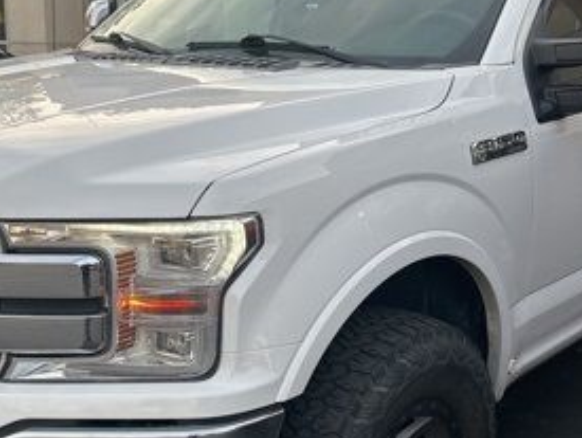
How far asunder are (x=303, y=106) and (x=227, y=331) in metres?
0.67

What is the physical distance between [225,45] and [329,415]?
151 cm

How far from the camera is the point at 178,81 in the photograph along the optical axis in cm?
283

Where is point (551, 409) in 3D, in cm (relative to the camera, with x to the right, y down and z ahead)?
(109, 80, 421)

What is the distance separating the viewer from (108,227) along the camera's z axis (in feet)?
6.54

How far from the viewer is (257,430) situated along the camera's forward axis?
6.72ft

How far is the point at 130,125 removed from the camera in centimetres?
226

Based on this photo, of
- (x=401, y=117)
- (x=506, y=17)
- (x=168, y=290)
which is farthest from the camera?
(x=506, y=17)

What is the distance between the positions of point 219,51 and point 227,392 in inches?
60.4

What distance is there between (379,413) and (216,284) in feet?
1.77

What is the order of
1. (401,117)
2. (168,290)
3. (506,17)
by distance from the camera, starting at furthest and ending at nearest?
1. (506,17)
2. (401,117)
3. (168,290)

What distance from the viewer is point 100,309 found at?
201cm

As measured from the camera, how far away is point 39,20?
58.9 ft

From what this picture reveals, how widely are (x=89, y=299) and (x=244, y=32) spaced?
1.57 m

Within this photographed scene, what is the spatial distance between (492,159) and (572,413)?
1816mm

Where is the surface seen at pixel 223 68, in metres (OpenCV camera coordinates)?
(-0.20, -0.45, 2.99)

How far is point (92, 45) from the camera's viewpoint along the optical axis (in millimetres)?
3790

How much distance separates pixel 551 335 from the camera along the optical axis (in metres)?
3.30

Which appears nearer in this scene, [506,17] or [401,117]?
[401,117]

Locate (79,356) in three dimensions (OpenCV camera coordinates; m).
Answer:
(-0.44, 0.28, 2.04)

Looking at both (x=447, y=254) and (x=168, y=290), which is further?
(x=447, y=254)

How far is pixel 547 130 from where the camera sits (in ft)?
9.88
